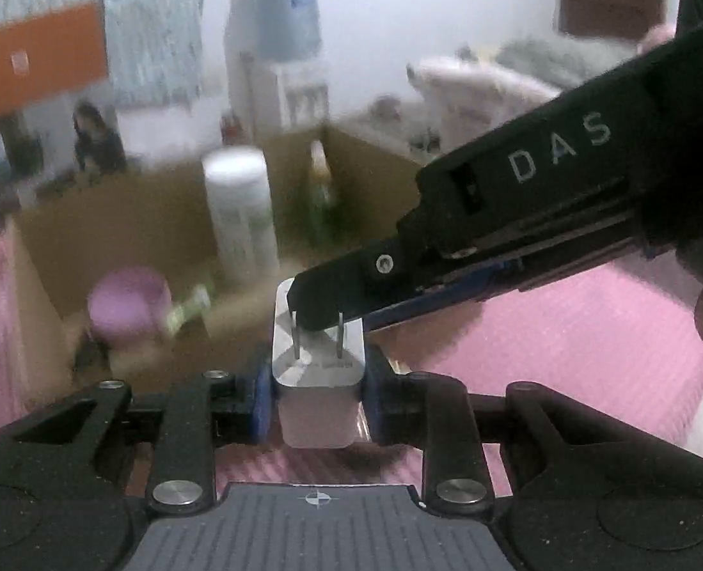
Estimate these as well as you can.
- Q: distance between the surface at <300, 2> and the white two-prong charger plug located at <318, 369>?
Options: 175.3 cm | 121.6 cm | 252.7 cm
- 175.3 cm
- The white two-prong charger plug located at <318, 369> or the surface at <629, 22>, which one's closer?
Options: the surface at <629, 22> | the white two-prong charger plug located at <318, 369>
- the white two-prong charger plug located at <318, 369>
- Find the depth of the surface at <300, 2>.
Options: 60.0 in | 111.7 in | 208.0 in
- 60.0 in
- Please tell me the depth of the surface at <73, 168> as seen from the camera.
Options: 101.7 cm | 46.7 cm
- 101.7 cm
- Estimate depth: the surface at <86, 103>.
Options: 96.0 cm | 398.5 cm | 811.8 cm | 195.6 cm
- 96.0 cm
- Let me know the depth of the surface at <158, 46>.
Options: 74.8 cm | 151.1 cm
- 151.1 cm
